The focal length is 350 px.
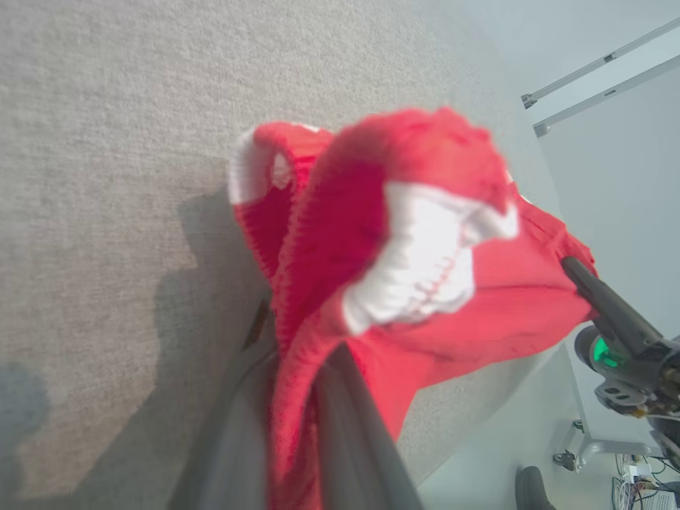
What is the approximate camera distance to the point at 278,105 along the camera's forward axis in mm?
162

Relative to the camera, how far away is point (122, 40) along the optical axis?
4.52 inches

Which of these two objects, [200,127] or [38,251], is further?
[200,127]

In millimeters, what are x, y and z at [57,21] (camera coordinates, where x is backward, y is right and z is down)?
(-99, -89, -74)

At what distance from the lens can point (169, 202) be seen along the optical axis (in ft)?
0.38

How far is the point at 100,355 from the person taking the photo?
0.296ft

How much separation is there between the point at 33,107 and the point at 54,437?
0.09 m

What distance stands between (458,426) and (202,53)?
0.27 m

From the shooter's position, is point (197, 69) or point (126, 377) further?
point (197, 69)

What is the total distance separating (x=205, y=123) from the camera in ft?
0.43

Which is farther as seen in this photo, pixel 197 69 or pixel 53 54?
pixel 197 69

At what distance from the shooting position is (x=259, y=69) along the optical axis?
159mm

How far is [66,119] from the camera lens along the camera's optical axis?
95 millimetres

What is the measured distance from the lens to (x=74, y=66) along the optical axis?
0.10m

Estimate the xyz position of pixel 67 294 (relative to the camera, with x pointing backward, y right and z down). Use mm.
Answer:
(-87, -75, 11)

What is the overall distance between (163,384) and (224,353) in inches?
0.94
